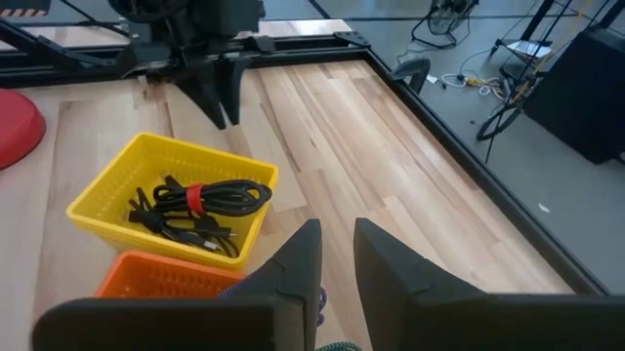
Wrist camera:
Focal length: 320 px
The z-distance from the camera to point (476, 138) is 198 centimetres.
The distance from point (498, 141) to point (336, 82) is 182 centimetres.
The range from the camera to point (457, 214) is 41 centimetres.
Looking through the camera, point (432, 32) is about 294 centimetres away.
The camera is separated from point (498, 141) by 199 centimetres.
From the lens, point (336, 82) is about 58 centimetres away.
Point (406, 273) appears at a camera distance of 7 centimetres.
